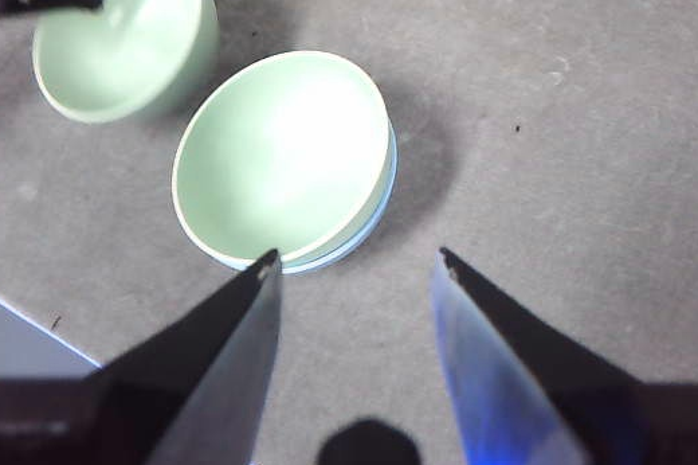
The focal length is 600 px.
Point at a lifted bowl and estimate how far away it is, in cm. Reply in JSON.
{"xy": [122, 28], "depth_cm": 47.0}
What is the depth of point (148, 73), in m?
0.46
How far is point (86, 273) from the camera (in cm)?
41.4
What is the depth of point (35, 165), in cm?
46.1
